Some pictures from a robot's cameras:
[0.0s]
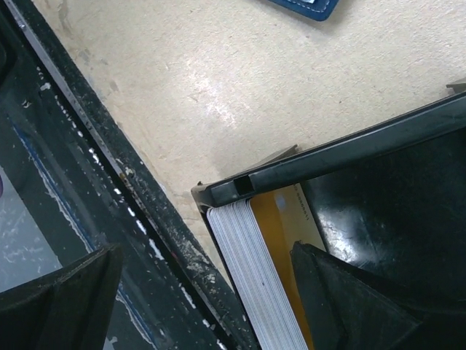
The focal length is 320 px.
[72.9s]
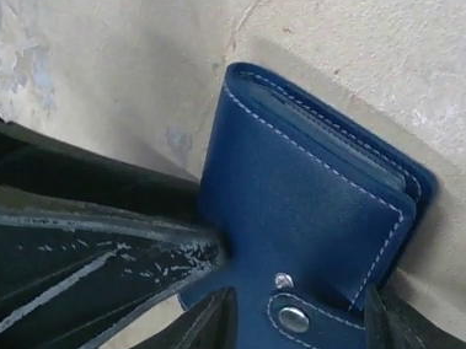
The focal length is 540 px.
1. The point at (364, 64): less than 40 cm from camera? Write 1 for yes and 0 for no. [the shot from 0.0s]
1
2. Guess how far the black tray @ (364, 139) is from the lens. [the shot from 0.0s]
10.3 cm.
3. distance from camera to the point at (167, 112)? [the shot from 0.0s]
22.3 cm.
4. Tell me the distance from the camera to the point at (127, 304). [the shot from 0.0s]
27.1 cm.
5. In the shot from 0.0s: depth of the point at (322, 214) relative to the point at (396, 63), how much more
2.8 cm.
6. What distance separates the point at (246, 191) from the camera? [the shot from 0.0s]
12.3 cm.
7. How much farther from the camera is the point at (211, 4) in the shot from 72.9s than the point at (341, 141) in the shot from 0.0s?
7.9 cm.
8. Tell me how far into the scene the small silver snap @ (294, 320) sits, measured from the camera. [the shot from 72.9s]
16.3 cm.
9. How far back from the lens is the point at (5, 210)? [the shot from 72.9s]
15.4 cm.
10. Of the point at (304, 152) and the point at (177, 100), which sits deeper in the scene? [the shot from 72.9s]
The point at (177, 100).
